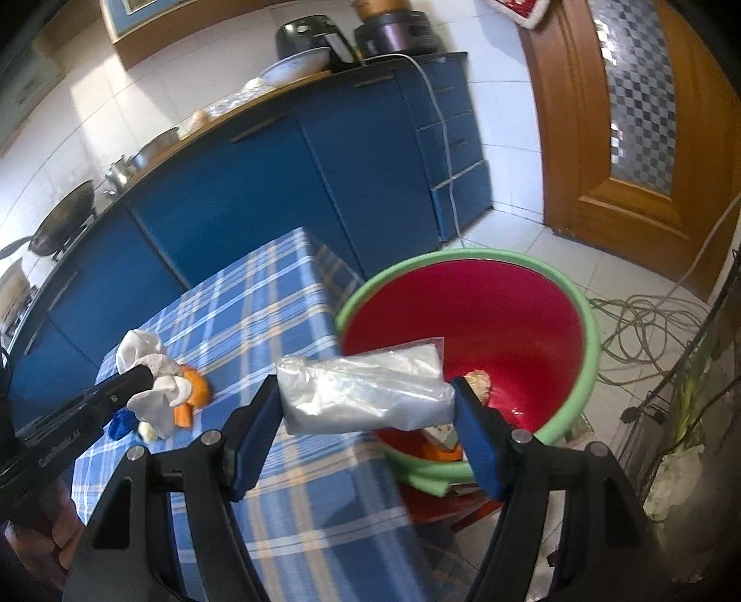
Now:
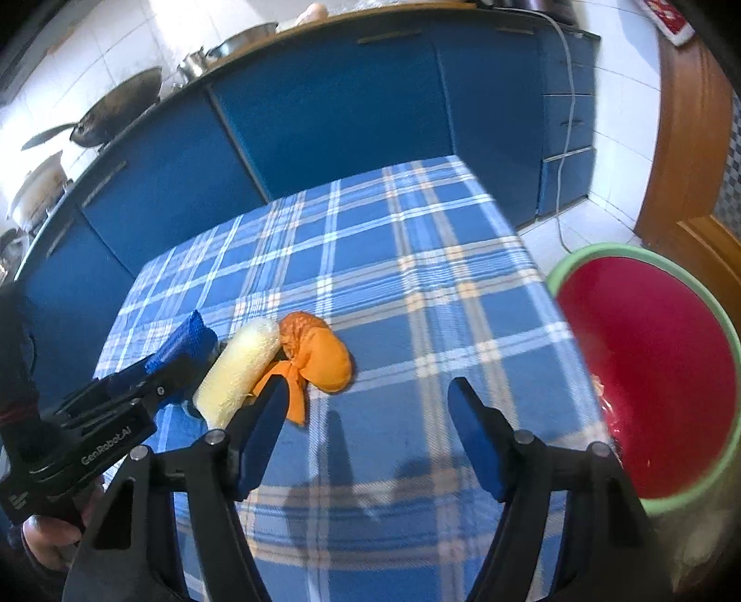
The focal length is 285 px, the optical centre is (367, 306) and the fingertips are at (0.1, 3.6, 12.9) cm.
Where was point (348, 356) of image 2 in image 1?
[206, 385]
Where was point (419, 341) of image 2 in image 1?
[244, 369]
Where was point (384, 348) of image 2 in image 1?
[227, 377]
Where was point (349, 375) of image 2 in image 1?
[208, 395]
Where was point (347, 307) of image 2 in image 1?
[214, 358]
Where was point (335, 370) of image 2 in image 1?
[198, 393]
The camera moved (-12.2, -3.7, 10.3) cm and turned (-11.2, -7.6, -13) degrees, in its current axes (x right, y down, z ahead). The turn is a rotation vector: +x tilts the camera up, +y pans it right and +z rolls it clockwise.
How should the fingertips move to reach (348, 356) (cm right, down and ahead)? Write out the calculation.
Match in image 1: (206, 385)
Lens distortion: too large to triangulate
Depth by eye ~ 16.4 cm
Right of the camera = (x - centre x) * depth / focal length = (348 - 367) * 16.4 / 285 = -1.1 cm
Down from the camera = (y - centre y) * depth / focal length = (356 - 306) * 16.4 / 285 = 2.9 cm
From the fingertips = (right, down, depth) - fingertips = (-1.1, 2.9, 16.4) - (0.1, 3.6, 12.9) = (-1.2, -0.7, 3.5) cm
Would the fingertips close on that exact spot? no
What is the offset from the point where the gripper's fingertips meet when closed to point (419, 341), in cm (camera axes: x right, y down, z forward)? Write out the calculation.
Match in image 1: (244, 369)
Lens distortion: too large to triangulate
Depth by eye ~ 17.2 cm
Right of the camera = (x - centre x) * depth / focal length = (419 - 367) * 17.2 / 285 = 3.1 cm
Down from the camera = (y - centre y) * depth / focal length = (341 - 306) * 17.2 / 285 = 2.1 cm
From the fingertips = (right, down, depth) - fingertips = (3.1, 2.1, 17.2) - (0.1, 3.6, 12.9) = (3.0, -1.5, 4.3) cm
Would the fingertips close on that exact spot? no
